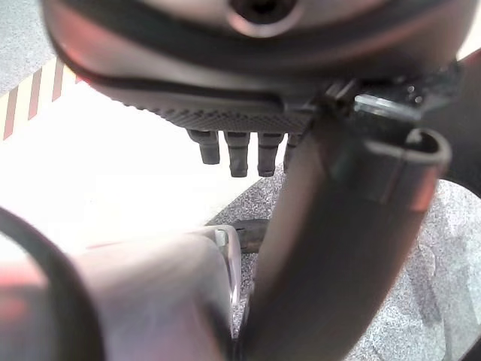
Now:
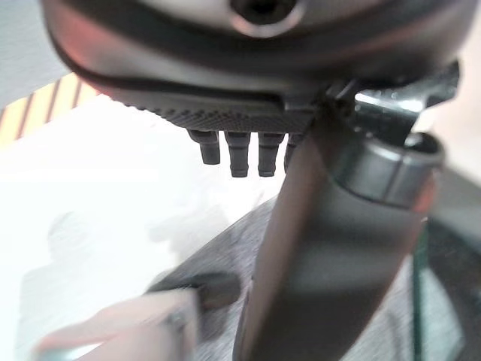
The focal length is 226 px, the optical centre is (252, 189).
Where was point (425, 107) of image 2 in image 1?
on the gripper
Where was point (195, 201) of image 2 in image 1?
hidden
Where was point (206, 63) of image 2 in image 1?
on the gripper
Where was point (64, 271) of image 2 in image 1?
[135, 208]
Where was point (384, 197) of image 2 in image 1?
on the gripper
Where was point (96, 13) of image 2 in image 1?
on the gripper
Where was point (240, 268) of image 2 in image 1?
hidden
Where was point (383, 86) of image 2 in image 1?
on the gripper
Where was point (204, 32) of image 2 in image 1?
on the gripper
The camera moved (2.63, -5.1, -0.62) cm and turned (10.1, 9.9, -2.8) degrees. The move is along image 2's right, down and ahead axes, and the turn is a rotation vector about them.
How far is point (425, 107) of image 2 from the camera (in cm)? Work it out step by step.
Match in image 1: it moves with the camera, so can't triangulate
Estimated depth ≈ 5.4 cm
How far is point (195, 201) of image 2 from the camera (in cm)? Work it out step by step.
Match in image 1: hidden, so can't triangulate
Estimated depth ≈ 56.8 cm
